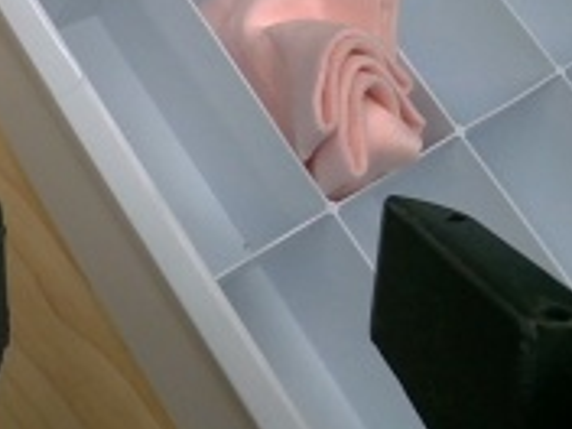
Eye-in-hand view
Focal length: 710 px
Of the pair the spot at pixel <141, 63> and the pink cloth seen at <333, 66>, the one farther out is the spot at pixel <141, 63>.
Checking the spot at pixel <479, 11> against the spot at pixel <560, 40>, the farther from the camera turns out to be the spot at pixel <560, 40>.
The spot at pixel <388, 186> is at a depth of 256 mm.
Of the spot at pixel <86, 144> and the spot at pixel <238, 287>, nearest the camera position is the spot at pixel <86, 144>.
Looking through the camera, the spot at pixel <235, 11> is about 241 mm away.
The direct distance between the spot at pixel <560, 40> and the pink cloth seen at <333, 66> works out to 168 mm.
